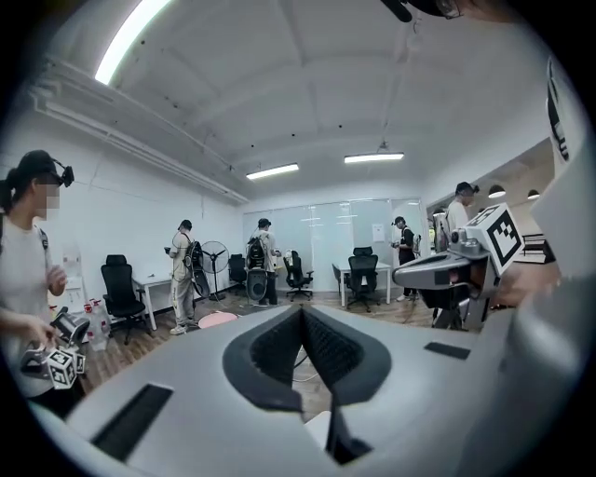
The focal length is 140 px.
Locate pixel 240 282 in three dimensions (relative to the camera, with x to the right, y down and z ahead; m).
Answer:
(-1.623, 1.297, 3.709)

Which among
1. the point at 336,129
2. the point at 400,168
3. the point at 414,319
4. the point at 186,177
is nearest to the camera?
the point at 414,319

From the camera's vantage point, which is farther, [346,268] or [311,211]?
[311,211]

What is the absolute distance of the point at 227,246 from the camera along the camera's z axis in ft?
12.26

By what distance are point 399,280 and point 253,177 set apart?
10.715ft

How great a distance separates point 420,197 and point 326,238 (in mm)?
2850

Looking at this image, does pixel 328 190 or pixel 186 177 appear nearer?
pixel 186 177

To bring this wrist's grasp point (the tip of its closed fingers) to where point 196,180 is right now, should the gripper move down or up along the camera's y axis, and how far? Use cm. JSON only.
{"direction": "up", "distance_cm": 123.8}

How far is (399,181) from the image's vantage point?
3169 millimetres

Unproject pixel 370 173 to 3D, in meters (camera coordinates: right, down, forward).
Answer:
(1.939, -1.707, 3.375)

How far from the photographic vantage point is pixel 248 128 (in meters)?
2.46

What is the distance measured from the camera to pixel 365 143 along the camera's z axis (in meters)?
2.84

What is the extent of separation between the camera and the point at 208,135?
2400mm

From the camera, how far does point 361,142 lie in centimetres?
279.5

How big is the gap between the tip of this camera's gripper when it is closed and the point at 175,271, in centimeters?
236.9

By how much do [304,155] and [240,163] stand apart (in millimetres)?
1690

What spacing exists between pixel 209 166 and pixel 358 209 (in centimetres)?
389.8

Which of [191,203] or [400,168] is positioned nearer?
[191,203]

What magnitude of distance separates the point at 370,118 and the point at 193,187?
420.0 centimetres

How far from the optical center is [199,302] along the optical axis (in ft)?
8.54

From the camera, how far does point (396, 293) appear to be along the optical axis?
262.8 centimetres

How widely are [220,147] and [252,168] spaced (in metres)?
1.06

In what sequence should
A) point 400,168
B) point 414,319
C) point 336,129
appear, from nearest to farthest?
point 414,319
point 336,129
point 400,168

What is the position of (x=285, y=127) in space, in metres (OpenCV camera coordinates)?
(-0.275, -2.355, 2.564)

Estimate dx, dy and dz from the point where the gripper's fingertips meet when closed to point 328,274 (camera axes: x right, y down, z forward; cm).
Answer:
(74.1, 88.5, 330.2)

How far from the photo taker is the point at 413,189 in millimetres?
3067

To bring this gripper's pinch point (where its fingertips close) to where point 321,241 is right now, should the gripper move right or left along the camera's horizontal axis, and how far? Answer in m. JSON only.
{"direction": "right", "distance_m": 0.585}
